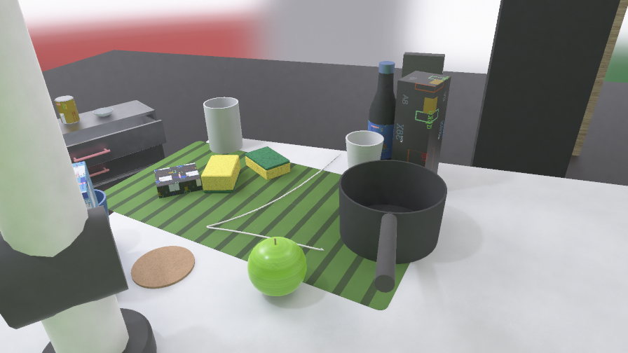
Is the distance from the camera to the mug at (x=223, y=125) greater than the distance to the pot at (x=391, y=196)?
Yes
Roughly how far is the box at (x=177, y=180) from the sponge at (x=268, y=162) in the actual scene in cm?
About 18.5 cm
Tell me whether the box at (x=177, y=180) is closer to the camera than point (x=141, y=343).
No
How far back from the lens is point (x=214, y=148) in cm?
About 99.4 cm
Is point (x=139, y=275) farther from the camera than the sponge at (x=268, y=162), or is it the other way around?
The sponge at (x=268, y=162)
